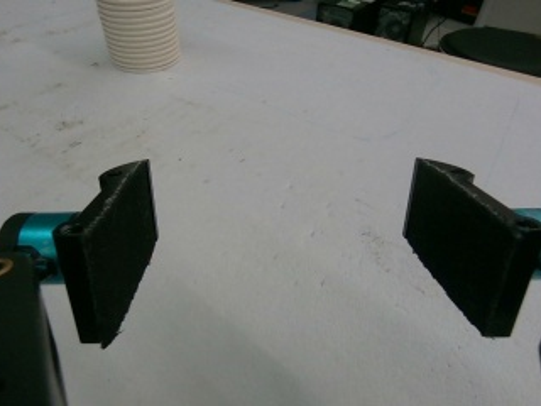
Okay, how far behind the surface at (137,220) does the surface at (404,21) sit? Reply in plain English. From the camera, the surface at (404,21) is more distant than the surface at (137,220) by 1.543 m.
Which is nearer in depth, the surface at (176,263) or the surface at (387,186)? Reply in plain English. Comparing the surface at (176,263) with the surface at (387,186), the nearer to the camera is the surface at (176,263).
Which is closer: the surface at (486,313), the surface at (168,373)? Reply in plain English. The surface at (486,313) and the surface at (168,373) differ in depth, and the closer of them is the surface at (486,313).
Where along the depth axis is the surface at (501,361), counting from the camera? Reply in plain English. From the look of it, the surface at (501,361) is 0.167 m from the camera.
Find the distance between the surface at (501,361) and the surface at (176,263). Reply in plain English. Straight-line distance, the surface at (501,361) to the surface at (176,263): 0.159 m.
